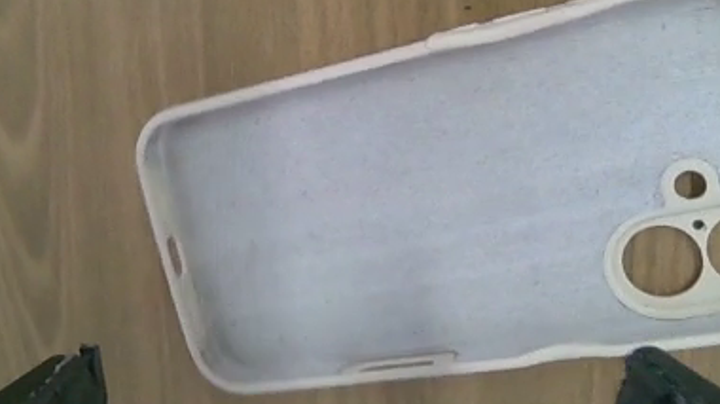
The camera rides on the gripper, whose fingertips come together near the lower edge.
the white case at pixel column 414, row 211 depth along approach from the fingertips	8 cm
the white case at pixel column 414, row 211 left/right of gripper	right
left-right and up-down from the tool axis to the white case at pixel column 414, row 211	right by 1 cm and down by 2 cm
